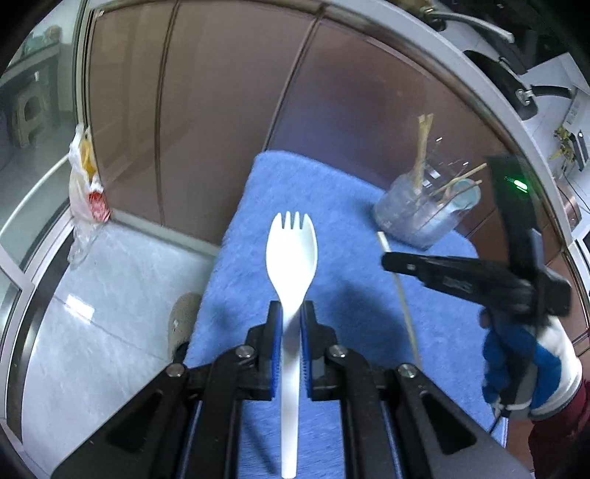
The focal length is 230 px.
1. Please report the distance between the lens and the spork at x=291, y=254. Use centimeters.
I'd estimate 12.8 cm.
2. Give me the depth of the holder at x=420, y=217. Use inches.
Looks like 12.2 in.
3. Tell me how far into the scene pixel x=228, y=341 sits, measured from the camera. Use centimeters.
Estimated at 18.2 cm.
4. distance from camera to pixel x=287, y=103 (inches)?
Looks like 13.3 in.
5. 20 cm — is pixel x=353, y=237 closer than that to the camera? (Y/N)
N
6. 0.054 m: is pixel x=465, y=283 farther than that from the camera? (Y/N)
Y
